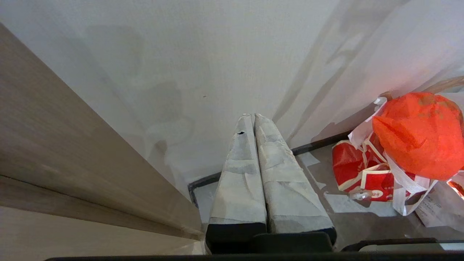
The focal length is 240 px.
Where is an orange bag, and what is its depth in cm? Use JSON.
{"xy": [418, 125], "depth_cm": 46.8}
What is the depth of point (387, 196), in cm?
55.7
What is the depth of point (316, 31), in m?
0.31
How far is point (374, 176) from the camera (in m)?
0.54
